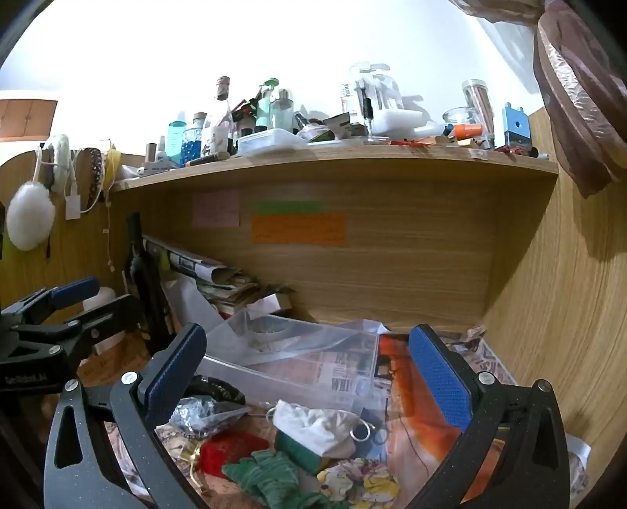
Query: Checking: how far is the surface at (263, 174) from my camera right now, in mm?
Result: Around 344 mm.
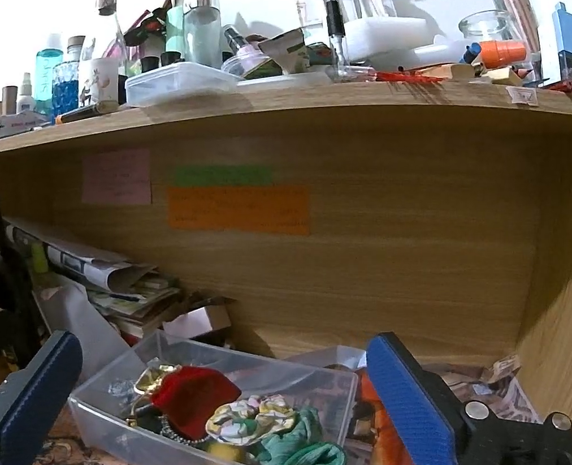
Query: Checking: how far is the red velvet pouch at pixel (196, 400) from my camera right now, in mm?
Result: Around 302 mm.
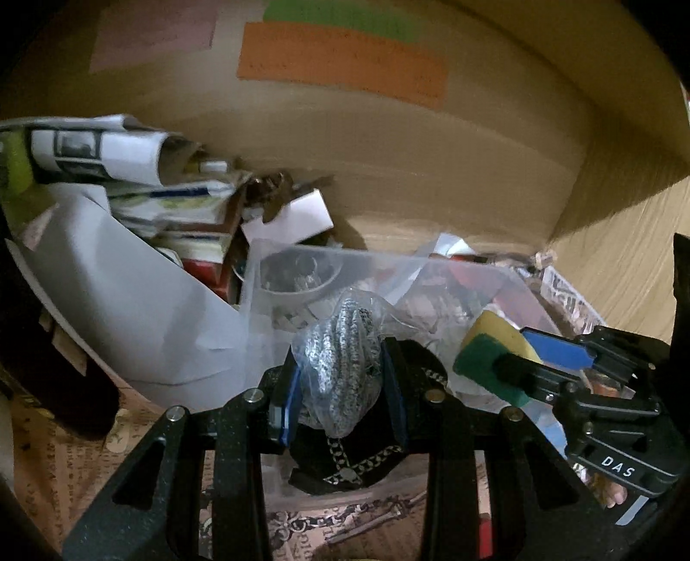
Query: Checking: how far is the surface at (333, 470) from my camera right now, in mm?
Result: Around 115 mm.
